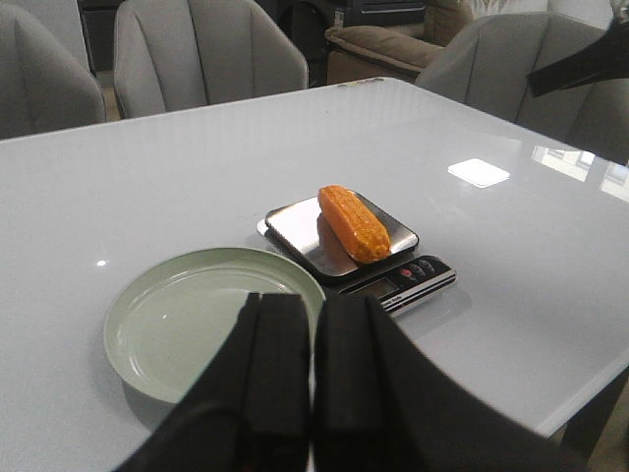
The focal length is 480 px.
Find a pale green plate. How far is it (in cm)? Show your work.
Position in the image: (171, 320)
Edges: (110, 360), (302, 269)
Apparent span = sqrt((302 - 110)^2 + (360 - 269)^2) = 212 px
Physical span: about 19.3 cm
Distance = focal length * physical span / apparent span = 480 * 19.3 / 212 = 43.7 cm
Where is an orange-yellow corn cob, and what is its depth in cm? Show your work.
Position in the image: (361, 233)
Edges: (335, 234), (371, 211)
Apparent span = sqrt((371 - 335)^2 + (234 - 211)^2) = 43 px
Physical span: about 4.5 cm
Distance = focal length * physical span / apparent span = 480 * 4.5 / 43 = 50.2 cm
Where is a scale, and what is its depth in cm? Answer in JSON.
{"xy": [405, 279], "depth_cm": 50.1}
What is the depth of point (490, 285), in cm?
53.8
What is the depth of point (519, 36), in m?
1.085
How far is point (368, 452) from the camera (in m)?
0.075
